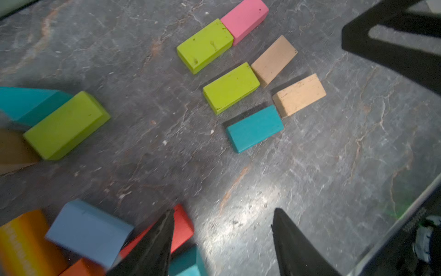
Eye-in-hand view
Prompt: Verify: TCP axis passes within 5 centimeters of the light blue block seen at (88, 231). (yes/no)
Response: No.

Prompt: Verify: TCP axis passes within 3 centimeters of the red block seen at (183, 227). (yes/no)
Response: No.

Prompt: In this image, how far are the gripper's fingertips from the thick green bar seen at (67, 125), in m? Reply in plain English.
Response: Distance from the claw tips to the thick green bar seen at (67, 125) is estimated at 0.160 meters.

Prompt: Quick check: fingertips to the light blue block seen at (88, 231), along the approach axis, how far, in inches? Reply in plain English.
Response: The remaining forward travel before the fingers are even with the light blue block seen at (88, 231) is 0.8 inches.

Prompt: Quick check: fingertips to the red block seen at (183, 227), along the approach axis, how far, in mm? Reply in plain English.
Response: The remaining forward travel before the fingers are even with the red block seen at (183, 227) is 30 millimeters.

